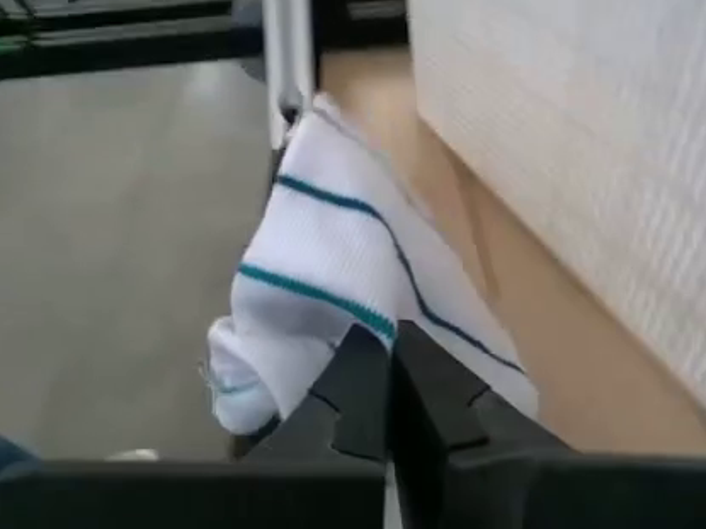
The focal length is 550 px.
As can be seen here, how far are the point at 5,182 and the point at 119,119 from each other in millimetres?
501

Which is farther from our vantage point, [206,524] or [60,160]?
[60,160]

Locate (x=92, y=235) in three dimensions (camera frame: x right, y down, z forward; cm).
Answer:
(-76.2, -8.4, 155.9)

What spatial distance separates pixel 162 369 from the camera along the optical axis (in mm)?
1202

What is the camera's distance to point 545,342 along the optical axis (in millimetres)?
156

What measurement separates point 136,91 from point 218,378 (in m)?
2.48

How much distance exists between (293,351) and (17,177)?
6.831 feet

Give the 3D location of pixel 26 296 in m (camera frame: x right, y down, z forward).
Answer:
(-0.854, 0.085, 1.381)

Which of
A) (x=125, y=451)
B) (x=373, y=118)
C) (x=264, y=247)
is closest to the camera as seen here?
(x=264, y=247)

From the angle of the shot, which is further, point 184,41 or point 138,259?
point 138,259

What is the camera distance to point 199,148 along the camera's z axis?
6.255 ft

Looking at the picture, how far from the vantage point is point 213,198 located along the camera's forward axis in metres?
1.67

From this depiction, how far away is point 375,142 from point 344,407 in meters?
0.20

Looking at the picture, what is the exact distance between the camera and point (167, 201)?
1.68m

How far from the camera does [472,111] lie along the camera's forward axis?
20.0 centimetres

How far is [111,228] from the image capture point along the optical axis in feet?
5.19

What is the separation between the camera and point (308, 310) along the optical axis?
0.10 metres

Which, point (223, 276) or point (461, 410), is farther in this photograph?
point (223, 276)

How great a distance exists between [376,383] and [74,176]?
78.76 inches

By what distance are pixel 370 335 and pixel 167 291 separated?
1.37 meters

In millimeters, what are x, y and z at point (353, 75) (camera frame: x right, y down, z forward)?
(-1, -105, 303)

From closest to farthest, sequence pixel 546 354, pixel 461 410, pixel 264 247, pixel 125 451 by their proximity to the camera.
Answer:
pixel 461 410, pixel 264 247, pixel 546 354, pixel 125 451

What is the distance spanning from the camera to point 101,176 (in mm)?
1800
